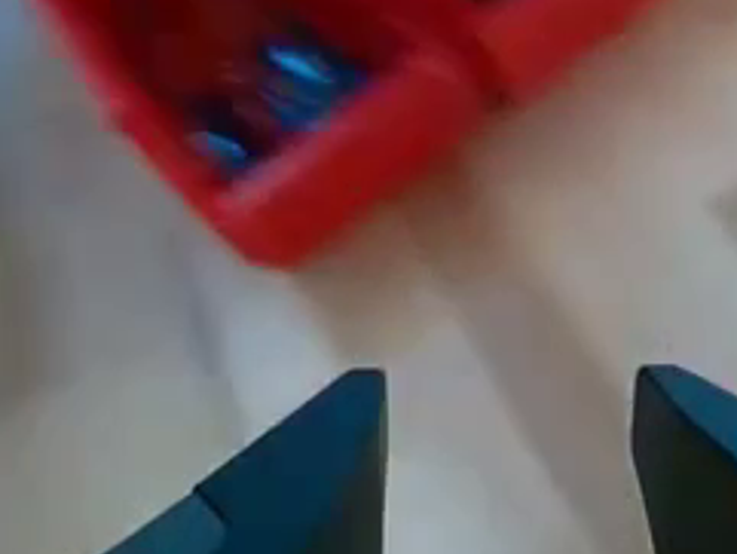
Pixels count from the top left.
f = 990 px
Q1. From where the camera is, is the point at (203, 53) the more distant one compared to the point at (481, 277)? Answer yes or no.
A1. Yes.

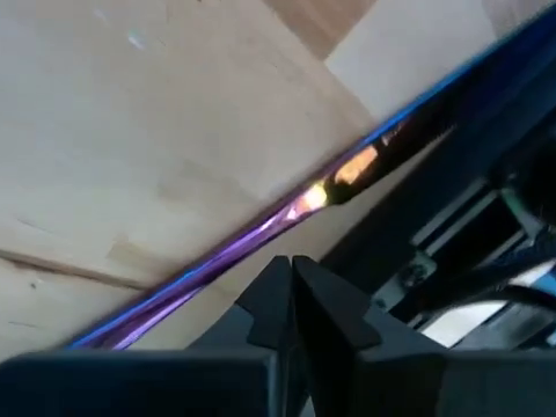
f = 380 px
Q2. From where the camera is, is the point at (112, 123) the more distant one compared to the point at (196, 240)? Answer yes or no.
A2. No.

